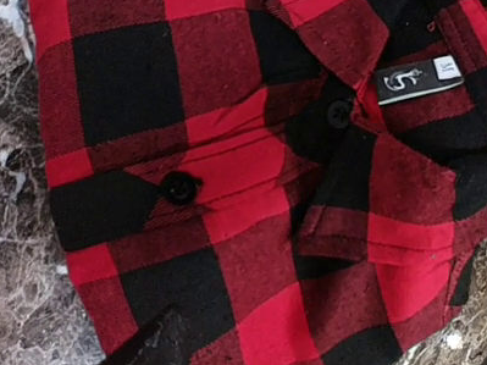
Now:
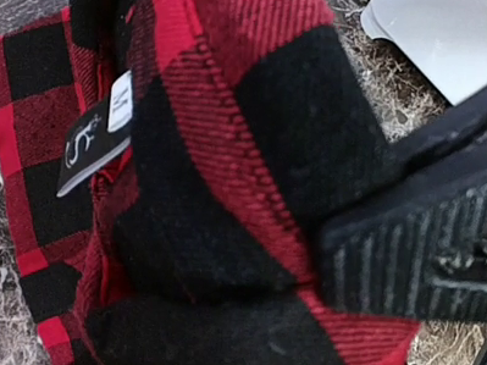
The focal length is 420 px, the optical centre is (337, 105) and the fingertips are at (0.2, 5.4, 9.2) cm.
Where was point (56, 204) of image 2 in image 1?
[117, 91]
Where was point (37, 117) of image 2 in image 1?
out of view
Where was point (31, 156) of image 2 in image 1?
[86, 23]
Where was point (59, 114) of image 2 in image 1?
out of view
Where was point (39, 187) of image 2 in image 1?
[96, 65]
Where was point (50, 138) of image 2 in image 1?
[116, 0]
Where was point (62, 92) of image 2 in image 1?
out of view
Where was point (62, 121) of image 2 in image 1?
out of view
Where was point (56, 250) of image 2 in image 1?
[111, 153]
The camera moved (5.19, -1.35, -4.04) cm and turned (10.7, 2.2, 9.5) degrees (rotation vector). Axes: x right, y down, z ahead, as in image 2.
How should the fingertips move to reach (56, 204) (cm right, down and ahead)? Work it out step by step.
Same point in image 1: (117, 91)
Lens distortion: too large to triangulate
Estimated depth ≈ 18.5 cm
Right of the camera ≈ -15.0 cm
Down from the camera ≈ 5.3 cm
From the fingertips = (right, down, depth) - fingertips = (-15.0, 5.3, 18.5) - (0.2, 5.4, 9.2) = (-15.2, -0.1, 9.3) cm
Between the fingers? no
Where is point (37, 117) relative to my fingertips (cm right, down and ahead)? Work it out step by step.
Same point in image 1: out of view, so can't triangulate
Estimated depth ≈ 19.6 cm
Right of the camera ≈ -17.1 cm
Down from the camera ≈ 0.7 cm
From the fingertips = (right, down, depth) - fingertips = (-17.1, 0.7, 19.6) - (0.2, 5.4, 9.2) = (-17.3, -4.7, 10.4) cm
Between the fingers? no
